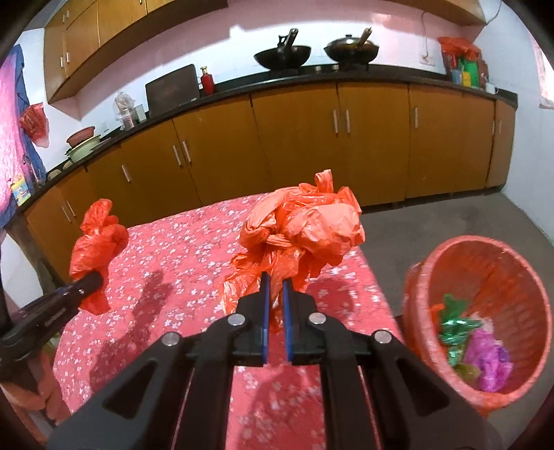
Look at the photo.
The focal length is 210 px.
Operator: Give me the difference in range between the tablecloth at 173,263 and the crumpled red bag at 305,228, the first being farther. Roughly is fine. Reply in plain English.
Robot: The gap is 0.22m.
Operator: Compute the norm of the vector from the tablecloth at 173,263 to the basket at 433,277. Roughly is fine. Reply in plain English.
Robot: I get 0.41m.
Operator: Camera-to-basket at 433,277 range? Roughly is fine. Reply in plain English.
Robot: 0.23m from the camera.
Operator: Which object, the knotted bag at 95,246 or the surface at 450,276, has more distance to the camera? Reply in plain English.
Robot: The surface at 450,276 sits farther back.
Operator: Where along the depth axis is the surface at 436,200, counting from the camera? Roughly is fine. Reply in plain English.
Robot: Its depth is about 1.10m.
